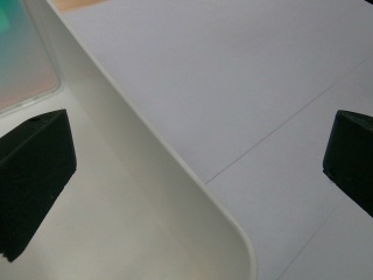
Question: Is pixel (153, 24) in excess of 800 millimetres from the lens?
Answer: no

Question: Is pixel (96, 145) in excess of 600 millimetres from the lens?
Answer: no

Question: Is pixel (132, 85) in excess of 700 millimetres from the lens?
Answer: no

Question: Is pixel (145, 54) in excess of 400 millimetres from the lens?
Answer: no

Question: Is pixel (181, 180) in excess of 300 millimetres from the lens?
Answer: no

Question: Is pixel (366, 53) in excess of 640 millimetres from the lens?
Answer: no

